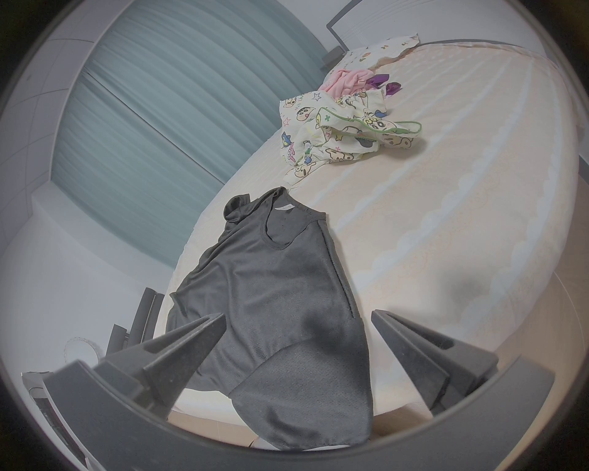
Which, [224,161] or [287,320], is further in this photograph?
[224,161]

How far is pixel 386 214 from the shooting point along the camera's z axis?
0.151 m

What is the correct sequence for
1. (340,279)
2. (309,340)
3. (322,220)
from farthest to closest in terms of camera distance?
1. (322,220)
2. (340,279)
3. (309,340)

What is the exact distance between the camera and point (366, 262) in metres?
0.140

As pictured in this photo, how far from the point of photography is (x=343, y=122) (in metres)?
0.169

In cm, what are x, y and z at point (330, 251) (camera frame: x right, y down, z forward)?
(4.0, 1.7, 17.2)

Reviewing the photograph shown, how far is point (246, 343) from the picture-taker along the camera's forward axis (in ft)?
0.570

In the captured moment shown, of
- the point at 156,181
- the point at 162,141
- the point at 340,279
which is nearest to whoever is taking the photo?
the point at 340,279

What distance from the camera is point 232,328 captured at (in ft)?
0.678

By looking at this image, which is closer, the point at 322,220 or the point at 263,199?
the point at 322,220

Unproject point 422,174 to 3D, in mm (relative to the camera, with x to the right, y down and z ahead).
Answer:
(143, -68, 140)

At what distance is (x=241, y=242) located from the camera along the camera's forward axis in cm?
33.8

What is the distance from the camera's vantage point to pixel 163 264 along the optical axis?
1971 millimetres

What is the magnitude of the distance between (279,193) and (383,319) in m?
0.305

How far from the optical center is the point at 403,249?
121 millimetres

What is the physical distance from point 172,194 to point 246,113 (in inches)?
46.67

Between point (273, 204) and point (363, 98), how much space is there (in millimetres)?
294

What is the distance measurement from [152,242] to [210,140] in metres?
1.610

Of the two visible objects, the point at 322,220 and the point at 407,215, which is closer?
the point at 407,215

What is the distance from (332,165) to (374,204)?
0.468 ft

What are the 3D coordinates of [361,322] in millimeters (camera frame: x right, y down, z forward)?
(53, 69, 112)

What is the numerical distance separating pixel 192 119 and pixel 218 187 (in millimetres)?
739

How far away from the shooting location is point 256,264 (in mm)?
257
